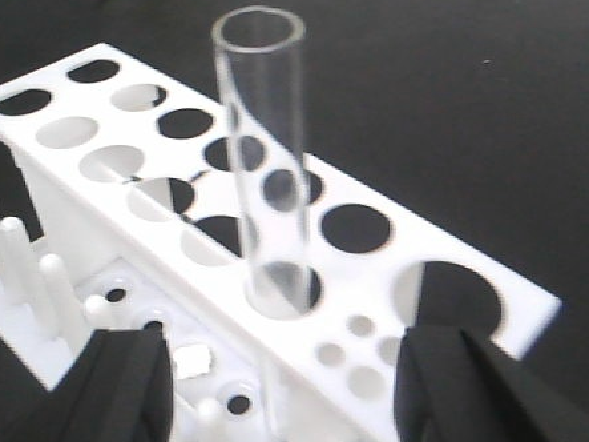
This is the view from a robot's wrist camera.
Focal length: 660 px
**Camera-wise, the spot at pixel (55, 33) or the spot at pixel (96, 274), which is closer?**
spot at pixel (96, 274)

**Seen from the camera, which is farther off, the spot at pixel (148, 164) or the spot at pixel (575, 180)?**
spot at pixel (575, 180)

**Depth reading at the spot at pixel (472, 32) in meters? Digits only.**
0.523

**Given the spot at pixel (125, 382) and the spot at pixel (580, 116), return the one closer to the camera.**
spot at pixel (125, 382)

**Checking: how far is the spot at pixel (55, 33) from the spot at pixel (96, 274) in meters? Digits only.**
0.297

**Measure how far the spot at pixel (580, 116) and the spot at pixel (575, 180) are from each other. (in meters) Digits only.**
0.071

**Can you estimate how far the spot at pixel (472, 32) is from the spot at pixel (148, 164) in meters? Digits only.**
0.367

